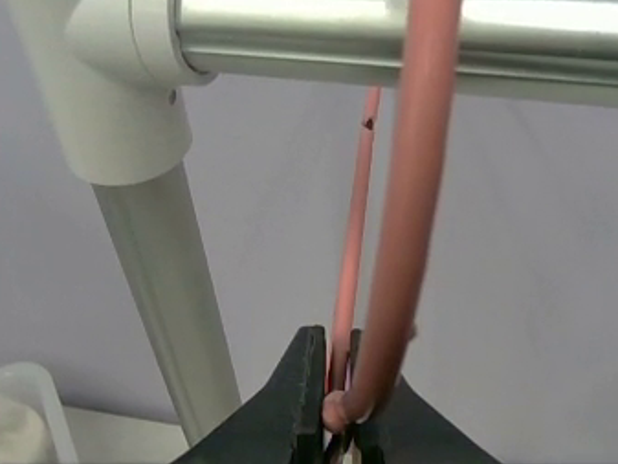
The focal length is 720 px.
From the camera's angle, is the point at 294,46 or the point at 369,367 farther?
the point at 294,46

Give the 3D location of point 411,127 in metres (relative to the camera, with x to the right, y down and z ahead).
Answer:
(0.010, -0.010, 0.067)

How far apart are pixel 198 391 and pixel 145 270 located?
52 millimetres

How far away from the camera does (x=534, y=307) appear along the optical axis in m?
0.452

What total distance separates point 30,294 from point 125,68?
0.529 metres

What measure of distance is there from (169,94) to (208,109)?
277 mm

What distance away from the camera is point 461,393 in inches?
21.30

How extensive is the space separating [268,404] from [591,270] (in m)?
0.359

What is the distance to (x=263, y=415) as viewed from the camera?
0.315ft

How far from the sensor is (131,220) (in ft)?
0.500

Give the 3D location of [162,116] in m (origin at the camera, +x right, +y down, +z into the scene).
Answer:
(-0.027, -0.021, 0.136)

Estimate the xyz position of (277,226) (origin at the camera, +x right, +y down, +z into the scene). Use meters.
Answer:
(-0.020, -0.003, 0.463)

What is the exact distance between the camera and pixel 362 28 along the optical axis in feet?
0.347

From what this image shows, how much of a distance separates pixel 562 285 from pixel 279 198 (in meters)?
0.181

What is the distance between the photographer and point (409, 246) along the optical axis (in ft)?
0.232

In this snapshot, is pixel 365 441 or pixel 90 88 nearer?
pixel 365 441

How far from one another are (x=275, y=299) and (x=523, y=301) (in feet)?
0.570

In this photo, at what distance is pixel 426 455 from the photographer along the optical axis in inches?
3.18

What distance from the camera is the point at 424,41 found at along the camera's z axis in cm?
6.6

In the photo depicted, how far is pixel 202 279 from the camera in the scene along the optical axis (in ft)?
0.572

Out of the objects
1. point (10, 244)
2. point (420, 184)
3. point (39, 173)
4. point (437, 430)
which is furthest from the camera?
point (10, 244)

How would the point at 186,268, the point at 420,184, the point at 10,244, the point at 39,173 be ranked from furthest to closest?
the point at 10,244
the point at 39,173
the point at 186,268
the point at 420,184

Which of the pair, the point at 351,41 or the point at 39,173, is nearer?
the point at 351,41
